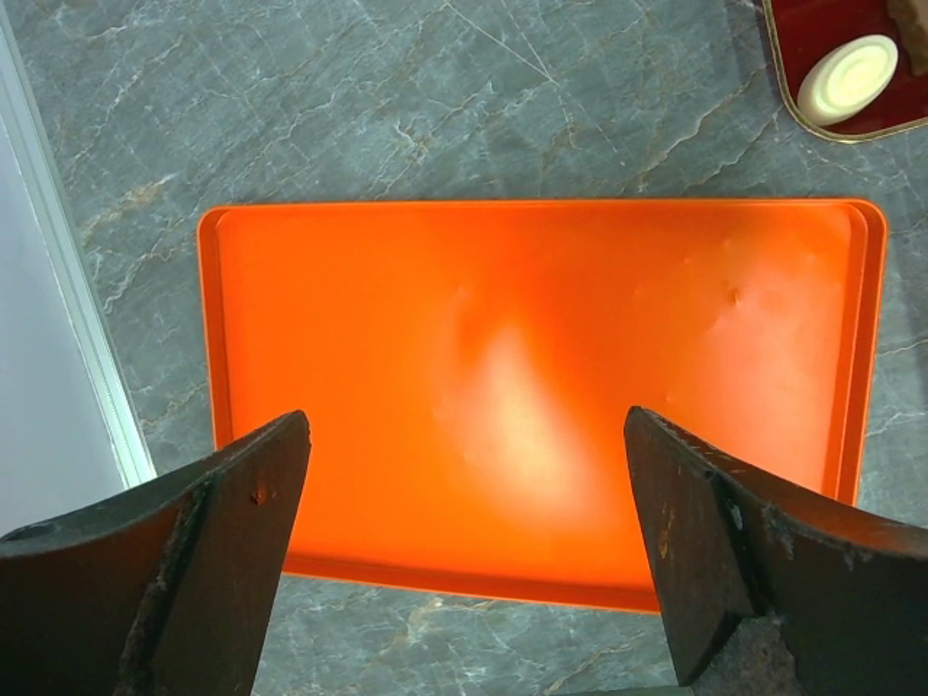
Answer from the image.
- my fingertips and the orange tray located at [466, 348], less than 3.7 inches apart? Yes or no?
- no
